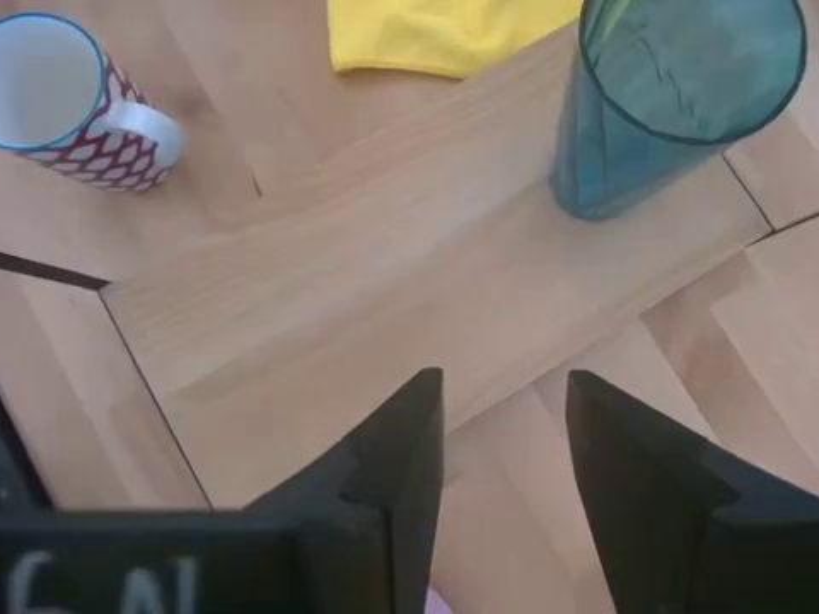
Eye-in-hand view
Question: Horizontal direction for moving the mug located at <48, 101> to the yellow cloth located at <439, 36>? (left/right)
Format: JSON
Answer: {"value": "right"}

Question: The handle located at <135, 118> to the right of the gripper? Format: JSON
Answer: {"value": false}

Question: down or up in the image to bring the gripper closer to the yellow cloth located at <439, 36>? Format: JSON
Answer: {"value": "up"}

